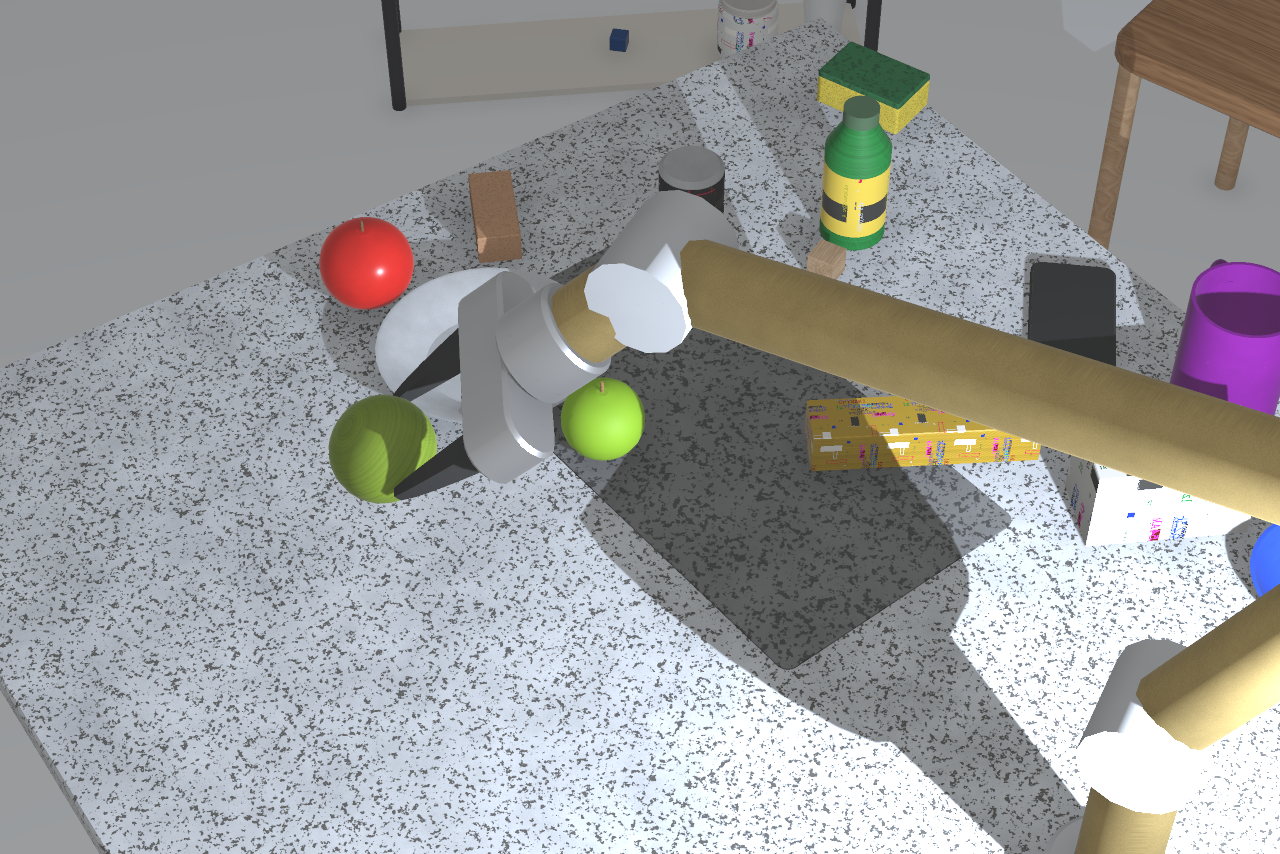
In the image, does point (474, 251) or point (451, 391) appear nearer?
point (451, 391)

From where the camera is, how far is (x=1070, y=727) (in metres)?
1.59

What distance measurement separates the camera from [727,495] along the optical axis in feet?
5.70

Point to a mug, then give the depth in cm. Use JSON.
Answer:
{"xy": [1228, 352], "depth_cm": 171.3}

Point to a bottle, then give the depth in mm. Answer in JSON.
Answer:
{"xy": [856, 177], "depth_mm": 1873}

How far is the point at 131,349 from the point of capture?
1.85 meters

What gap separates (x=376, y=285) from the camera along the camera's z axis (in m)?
1.84

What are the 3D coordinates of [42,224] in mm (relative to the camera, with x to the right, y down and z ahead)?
(-807, -274, 3060)

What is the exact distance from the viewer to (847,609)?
1.66 m

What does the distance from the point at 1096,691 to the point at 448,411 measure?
542 mm

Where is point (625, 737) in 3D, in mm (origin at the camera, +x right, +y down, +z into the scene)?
(-10, 217, 1583)

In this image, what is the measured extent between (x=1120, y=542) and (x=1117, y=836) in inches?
13.91

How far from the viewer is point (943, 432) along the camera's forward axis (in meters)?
1.73

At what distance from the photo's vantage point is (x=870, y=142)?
186.0cm

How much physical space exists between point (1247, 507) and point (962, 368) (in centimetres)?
17.7

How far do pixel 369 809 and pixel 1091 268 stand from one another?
77.6 cm

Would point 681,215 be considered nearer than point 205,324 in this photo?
Yes

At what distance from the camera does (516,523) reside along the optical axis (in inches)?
67.72

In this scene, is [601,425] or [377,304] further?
[377,304]
